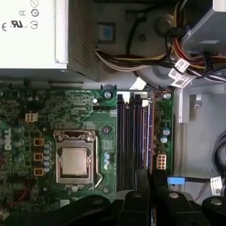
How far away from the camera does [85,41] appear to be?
0.740 ft

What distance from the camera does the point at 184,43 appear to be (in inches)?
9.78

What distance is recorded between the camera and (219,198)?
0.364 feet

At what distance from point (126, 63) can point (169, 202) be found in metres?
0.211

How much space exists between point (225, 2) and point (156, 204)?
12.9 centimetres

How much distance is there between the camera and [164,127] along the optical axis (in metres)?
0.301

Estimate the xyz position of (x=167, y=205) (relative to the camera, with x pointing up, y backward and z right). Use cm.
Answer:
(-4.1, -11.0, 2.5)

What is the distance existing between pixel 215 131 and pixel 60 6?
0.806ft

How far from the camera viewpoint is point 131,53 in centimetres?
30.9

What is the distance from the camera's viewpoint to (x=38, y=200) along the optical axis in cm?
32.0

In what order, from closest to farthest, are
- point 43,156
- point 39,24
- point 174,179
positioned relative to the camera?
point 39,24 < point 174,179 < point 43,156

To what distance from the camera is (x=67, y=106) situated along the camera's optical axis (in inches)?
12.17

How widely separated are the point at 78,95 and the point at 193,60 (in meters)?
0.142

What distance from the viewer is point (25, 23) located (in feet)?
0.531

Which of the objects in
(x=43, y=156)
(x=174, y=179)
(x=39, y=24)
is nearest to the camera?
(x=39, y=24)

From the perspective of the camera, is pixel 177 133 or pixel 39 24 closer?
pixel 39 24

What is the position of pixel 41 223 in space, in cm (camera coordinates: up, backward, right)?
(-4.1, -9.4, -2.6)

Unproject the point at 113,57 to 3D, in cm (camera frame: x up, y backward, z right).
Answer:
(6.5, -29.2, 0.0)

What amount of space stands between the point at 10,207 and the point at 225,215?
295 millimetres

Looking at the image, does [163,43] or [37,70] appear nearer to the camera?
[37,70]

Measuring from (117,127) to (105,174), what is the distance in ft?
0.202

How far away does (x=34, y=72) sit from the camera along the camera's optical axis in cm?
19.7

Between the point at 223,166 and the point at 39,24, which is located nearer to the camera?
the point at 39,24
